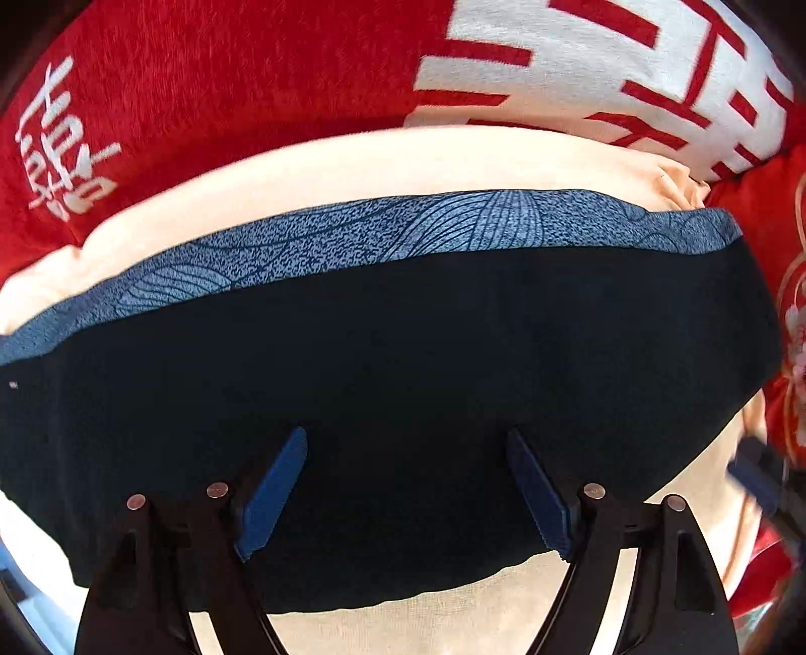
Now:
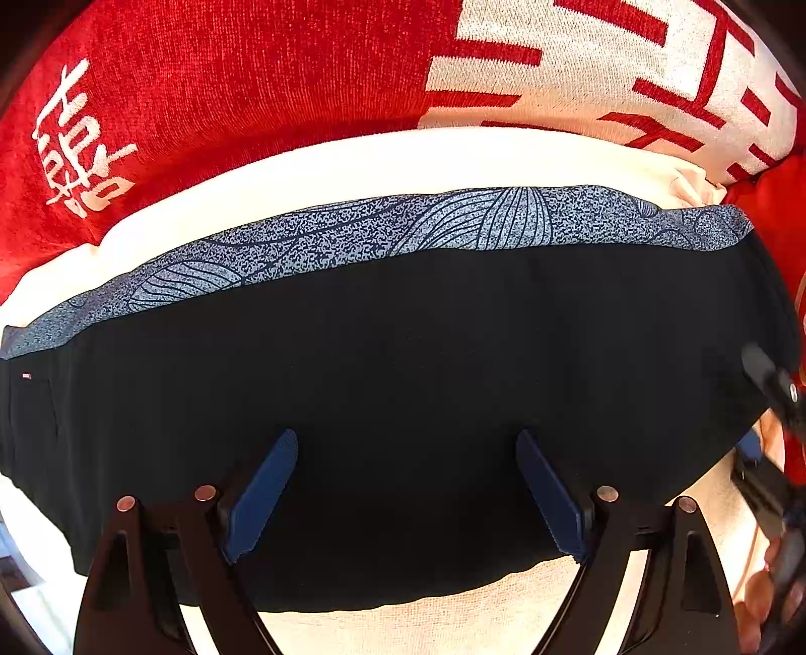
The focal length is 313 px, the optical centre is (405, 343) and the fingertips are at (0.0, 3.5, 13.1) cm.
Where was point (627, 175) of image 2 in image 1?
[613, 175]
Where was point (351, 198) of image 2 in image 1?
[341, 201]
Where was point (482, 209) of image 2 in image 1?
[476, 210]
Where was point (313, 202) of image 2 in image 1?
[303, 204]
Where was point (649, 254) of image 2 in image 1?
[636, 257]
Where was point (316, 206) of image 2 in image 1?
[306, 209]
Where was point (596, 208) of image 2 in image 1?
[585, 212]
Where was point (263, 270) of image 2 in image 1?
[253, 274]
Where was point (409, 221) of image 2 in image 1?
[400, 227]
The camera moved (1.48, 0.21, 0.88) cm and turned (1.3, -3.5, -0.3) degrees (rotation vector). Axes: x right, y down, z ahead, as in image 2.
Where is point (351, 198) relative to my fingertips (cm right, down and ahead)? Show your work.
Match in image 1: (341, 201)
Lens distortion: small
With the camera's turn undone = (341, 201) rotated by (-1.3, 3.5, 0.3) degrees = (362, 211)
Parallax in y = 211 - 198 = 13 px
Pixels from centre = 211 - 343 = -132 px
Depth = (focal length * move down - pixels from centre * move ahead) / parallax = (313 * 0.21 - (-132) * 0.88) / 13 = (65.73 - (-116.16)) / 13 = 181.89 / 13 = 14.0 cm
Right of the camera ~ -2.6 cm
Down from the camera ~ -7.1 cm
From the fingertips = (right, down, depth) - fingertips = (-2.6, -7.1, 14.0) - (0.0, 3.5, 13.1) = (-2.6, -10.6, 0.9) cm
Between the fingers? no
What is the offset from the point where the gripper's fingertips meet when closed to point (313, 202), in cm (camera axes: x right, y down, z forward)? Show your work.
Match in image 1: (303, 204)
Lens distortion: too large to triangulate
Estimated depth ~ 13.7 cm
Right of the camera ~ -4.5 cm
Down from the camera ~ -6.9 cm
From the fingertips = (right, down, depth) - fingertips = (-4.5, -6.9, 13.7) - (0.0, 3.5, 13.1) = (-4.5, -10.4, 0.6) cm
Between the fingers? no
